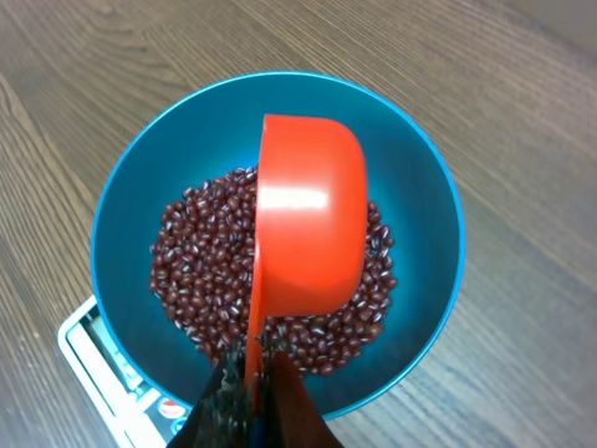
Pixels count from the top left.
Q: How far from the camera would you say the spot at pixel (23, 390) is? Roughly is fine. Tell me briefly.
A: Around 25 cm.
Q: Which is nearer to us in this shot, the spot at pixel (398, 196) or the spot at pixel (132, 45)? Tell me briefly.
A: The spot at pixel (398, 196).
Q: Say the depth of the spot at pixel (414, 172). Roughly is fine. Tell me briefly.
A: It's roughly 20 cm from the lens.
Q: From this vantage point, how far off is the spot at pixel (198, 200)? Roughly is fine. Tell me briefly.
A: Its depth is about 24 cm.
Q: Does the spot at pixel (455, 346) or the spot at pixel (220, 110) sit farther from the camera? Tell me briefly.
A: The spot at pixel (455, 346), by depth.
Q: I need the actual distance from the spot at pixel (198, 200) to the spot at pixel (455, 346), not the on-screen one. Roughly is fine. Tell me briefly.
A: ~18 cm
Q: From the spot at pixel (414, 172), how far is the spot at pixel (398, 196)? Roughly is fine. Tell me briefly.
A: Straight line: 2 cm.
